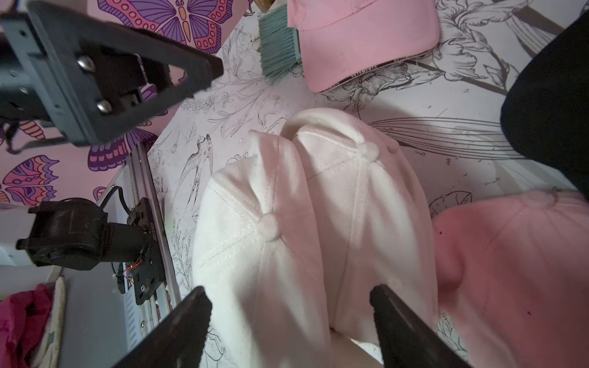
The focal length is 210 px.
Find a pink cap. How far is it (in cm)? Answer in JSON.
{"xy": [354, 35], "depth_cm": 22.9}
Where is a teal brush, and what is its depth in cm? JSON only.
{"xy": [279, 37], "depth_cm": 34.5}
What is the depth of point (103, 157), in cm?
56.9
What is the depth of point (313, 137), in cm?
15.6
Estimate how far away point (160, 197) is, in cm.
44.0
